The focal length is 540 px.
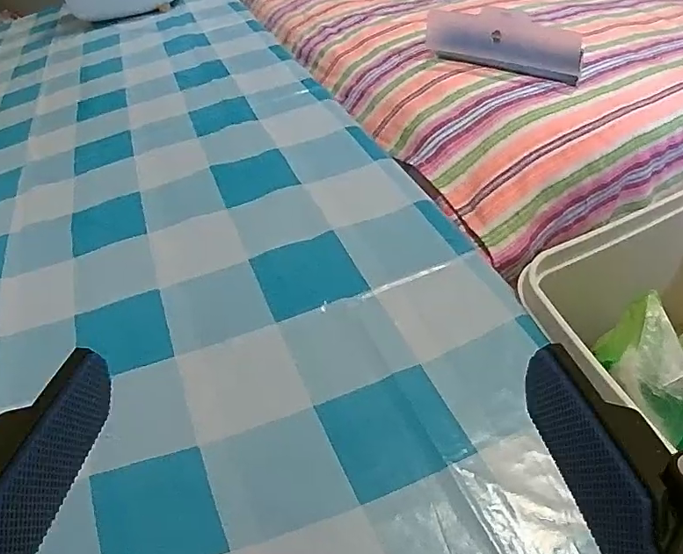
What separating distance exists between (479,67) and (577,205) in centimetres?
17.3

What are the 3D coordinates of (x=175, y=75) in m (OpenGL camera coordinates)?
(-0.179, 0.214, -0.534)

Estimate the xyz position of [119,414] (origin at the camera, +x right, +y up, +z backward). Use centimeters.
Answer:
(-10.8, -7.0, -24.5)

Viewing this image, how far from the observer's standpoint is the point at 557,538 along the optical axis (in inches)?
7.37

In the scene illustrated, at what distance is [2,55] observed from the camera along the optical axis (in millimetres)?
678

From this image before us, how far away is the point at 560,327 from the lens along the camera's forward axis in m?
0.25

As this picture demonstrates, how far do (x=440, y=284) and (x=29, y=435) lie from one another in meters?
0.24

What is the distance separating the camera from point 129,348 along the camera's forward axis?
0.898 feet

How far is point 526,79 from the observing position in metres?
0.46

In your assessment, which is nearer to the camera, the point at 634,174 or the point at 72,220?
the point at 72,220

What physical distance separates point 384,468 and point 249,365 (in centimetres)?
8.6

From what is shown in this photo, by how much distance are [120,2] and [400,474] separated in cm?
75.3

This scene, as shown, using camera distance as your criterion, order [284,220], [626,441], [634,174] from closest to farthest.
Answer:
[626,441]
[284,220]
[634,174]

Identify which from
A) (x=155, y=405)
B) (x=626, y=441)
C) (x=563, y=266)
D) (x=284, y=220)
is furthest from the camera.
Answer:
(x=284, y=220)

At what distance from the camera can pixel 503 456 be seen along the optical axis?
0.22 m

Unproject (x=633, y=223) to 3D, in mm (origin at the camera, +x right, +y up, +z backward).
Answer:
(184, 29, -305)

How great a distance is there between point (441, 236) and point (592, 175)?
0.17m

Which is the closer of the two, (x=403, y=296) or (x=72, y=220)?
(x=403, y=296)

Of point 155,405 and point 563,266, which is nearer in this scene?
point 155,405

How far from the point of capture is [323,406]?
245 millimetres

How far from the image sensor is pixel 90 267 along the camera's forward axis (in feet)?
1.06

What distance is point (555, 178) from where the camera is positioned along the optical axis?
1.245 feet

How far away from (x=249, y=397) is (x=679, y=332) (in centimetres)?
35.8
